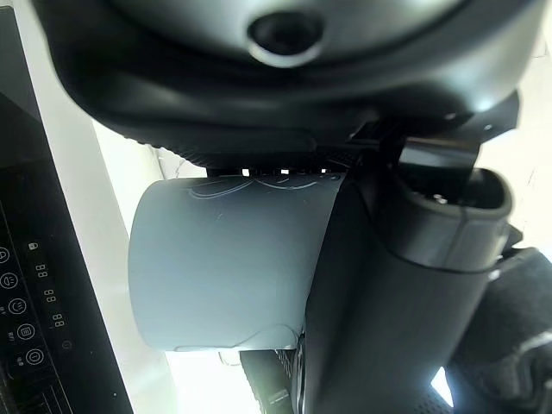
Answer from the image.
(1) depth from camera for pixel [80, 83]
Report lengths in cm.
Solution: approximately 4.5 cm
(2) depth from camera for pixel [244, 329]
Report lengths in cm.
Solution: approximately 8.8 cm
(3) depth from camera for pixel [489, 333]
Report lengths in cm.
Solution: approximately 7.6 cm
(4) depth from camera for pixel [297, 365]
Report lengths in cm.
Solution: approximately 9.3 cm
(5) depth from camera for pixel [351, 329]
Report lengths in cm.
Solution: approximately 6.6 cm
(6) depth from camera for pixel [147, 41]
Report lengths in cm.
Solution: approximately 4.2 cm
